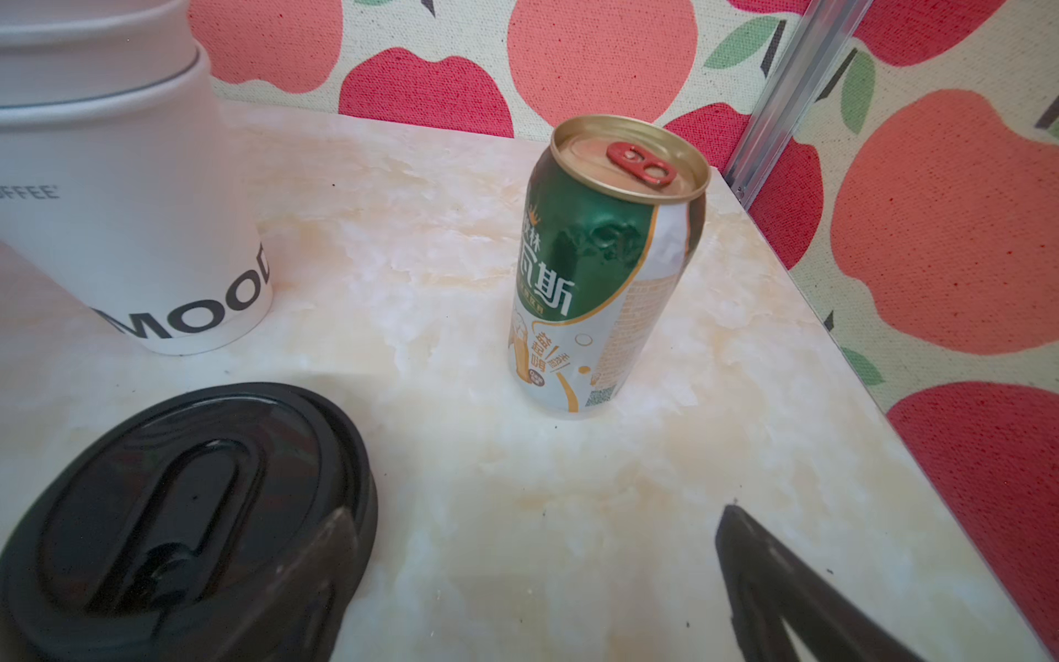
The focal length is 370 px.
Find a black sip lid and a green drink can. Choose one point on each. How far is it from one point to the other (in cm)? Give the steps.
Black sip lid: pixel (193, 545), depth ≈ 10.1 cm
Green drink can: pixel (615, 194), depth ≈ 10.9 cm
Offset across the image ≈ 14.8 cm
Depth offset = 10.9 - 10.1 = 0.8 cm
Total distance = √(offset across the image² + depth offset²) = √(14.8² + 0.8²) = 14.8 cm
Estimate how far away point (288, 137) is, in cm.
31.4
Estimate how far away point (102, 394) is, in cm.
16.5
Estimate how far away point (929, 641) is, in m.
0.150
